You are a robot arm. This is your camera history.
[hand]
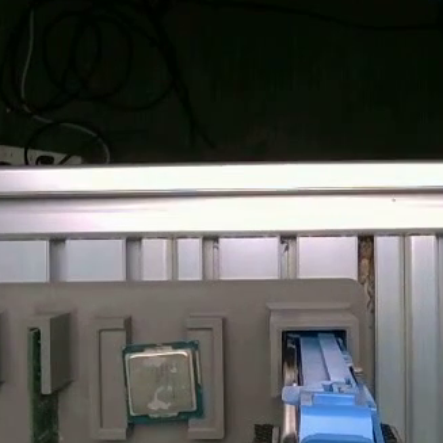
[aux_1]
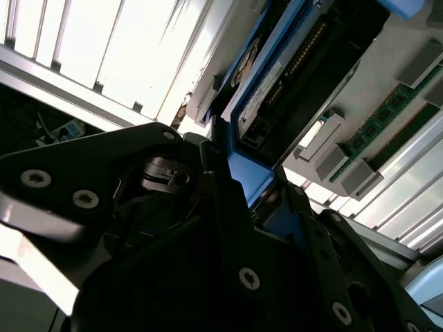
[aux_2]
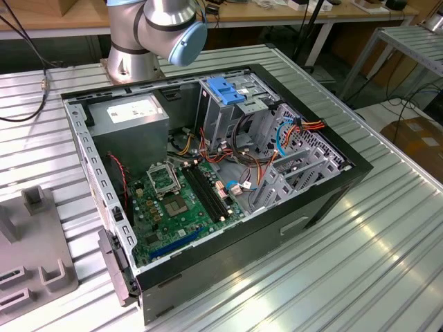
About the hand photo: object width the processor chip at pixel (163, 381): 1.4 inches
